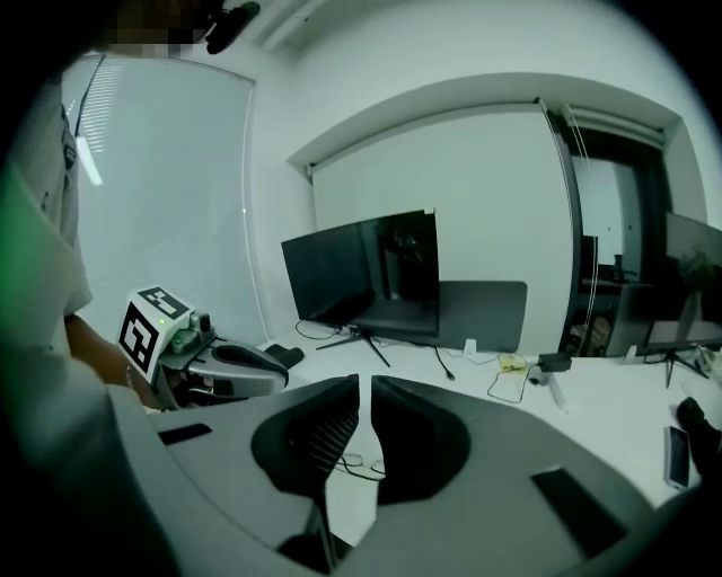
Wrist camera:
| further back: the spot at pixel <331, 162> or the spot at pixel <322, 432> | The spot at pixel <331, 162>. |
| further back: the spot at pixel <281, 313> or the spot at pixel <459, 431> | The spot at pixel <281, 313>. |
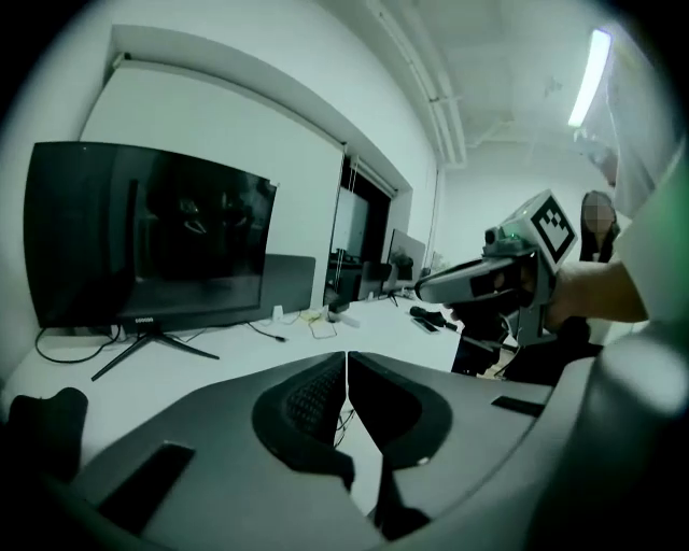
| further back: the spot at pixel <375, 281> or the spot at pixel <267, 161> | The spot at pixel <375, 281>. |
| further back: the spot at pixel <312, 312> or the spot at pixel <445, 170> | The spot at pixel <445, 170>. |
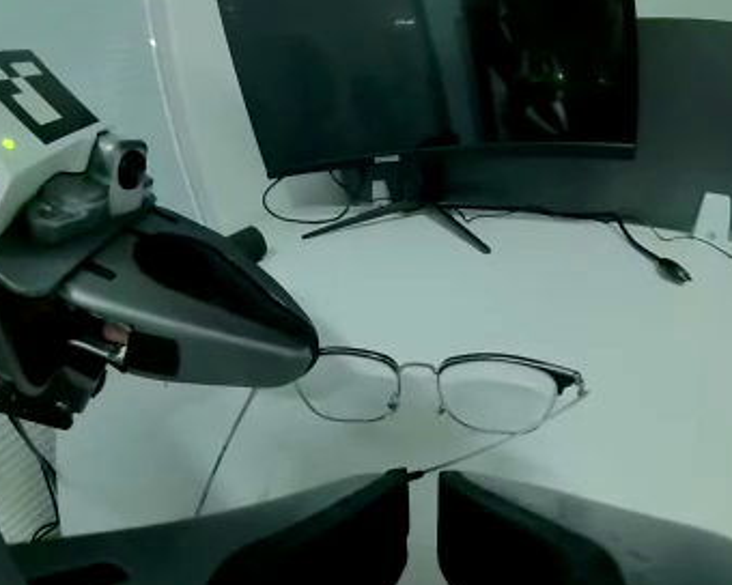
| further back: the curved monitor at pixel <459, 11> or the spot at pixel <707, 409> | The curved monitor at pixel <459, 11>. |
| further back: the spot at pixel <304, 497> or the spot at pixel <696, 226> | The spot at pixel <696, 226>. |
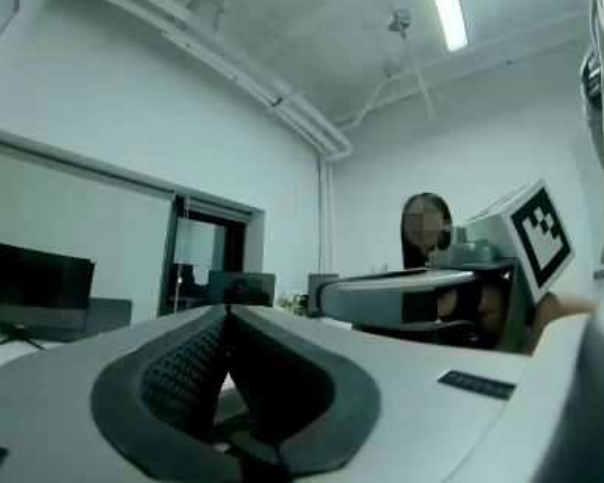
| further back: the spot at pixel <63, 79> or the monitor at pixel <22, 287> | The spot at pixel <63, 79>. |
| further back: the spot at pixel <309, 25> or the spot at pixel <58, 0> | The spot at pixel <309, 25>. |
